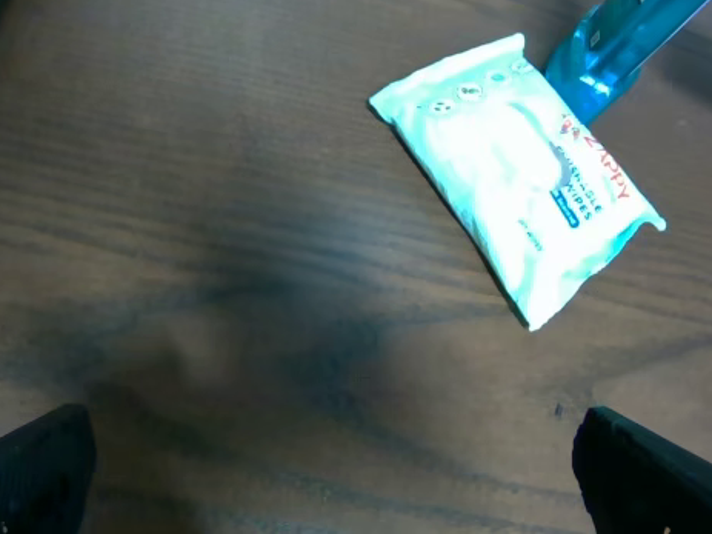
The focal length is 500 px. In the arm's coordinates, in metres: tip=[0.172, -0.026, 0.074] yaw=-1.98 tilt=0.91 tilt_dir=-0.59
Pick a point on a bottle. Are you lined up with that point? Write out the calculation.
Bottle: at (646, 10)
Spot straight below the gripper: (269, 457)
Error right in the image ≈ 0.142 m
Error up in the image ≈ 0.177 m
Image right, in the arm's axes = (cos(yaw), sin(yaw)) = (cos(-1.98), sin(-1.98)) = (-0.398, -0.917)
Image up, in the arm's axes = (-sin(yaw), cos(yaw)) = (0.917, -0.398)
Move = error right × image right + error up × image up = 0.142 × (-0.398, -0.917) + 0.177 × (0.917, -0.398) = (0.106, -0.201) m
Target = tip + move = (0.172, -0.026) + (0.106, -0.201) = (0.278, -0.227) m
Distance to move = √(0.106² + (-0.201)²) = 0.227 m
Lined up (within 0.02 m)? 0.227 ≥ 0.02, so no
